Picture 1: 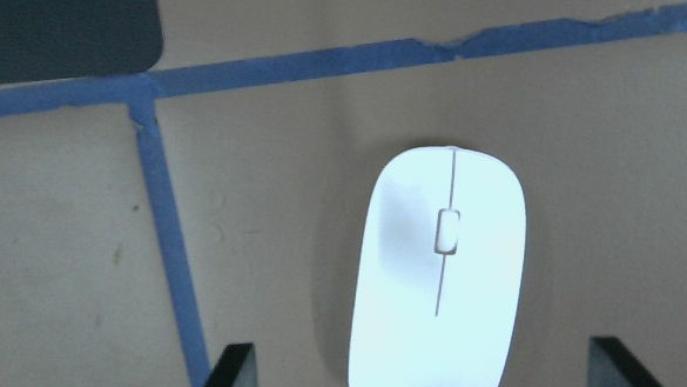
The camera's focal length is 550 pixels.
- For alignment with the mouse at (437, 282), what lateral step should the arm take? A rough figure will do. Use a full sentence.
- Lining my fingers up with the mouse at (437, 282) takes a sideways move of 0.01 m right.
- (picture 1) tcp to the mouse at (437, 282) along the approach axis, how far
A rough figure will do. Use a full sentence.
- The remaining forward travel before the fingers are even with the mouse at (437, 282) is 0.04 m.
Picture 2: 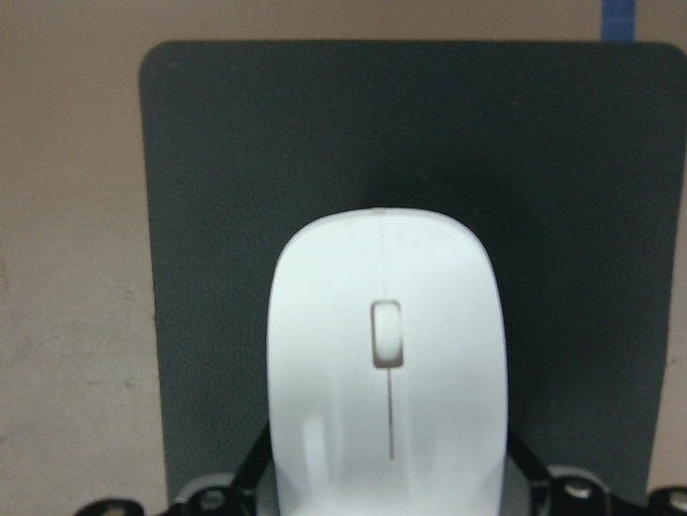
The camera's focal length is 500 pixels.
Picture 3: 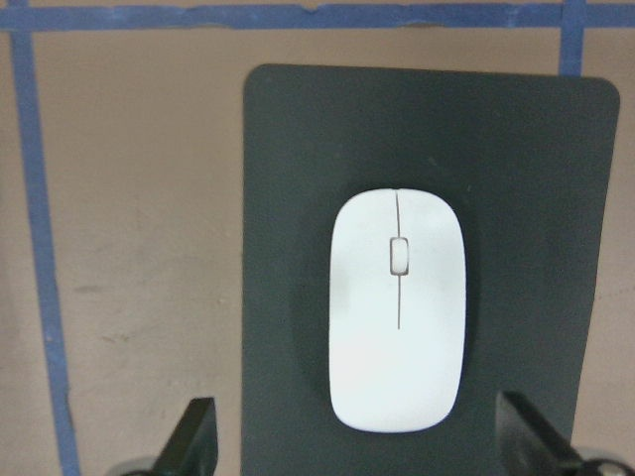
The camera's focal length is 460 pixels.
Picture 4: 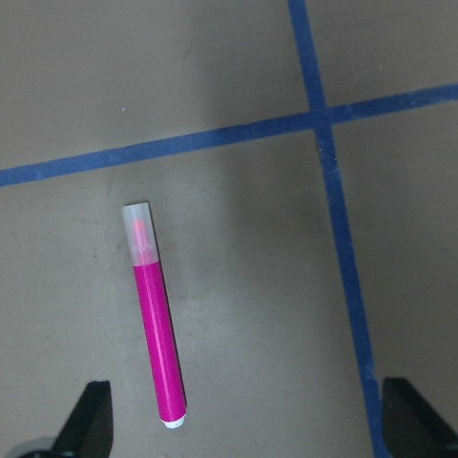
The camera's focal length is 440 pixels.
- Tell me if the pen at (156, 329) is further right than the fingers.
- Nope.
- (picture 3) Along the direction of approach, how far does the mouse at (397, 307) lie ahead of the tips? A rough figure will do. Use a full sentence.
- Looking down the gripper's axis, the fingertips are behind the mouse at (397, 307) by 0.04 m.
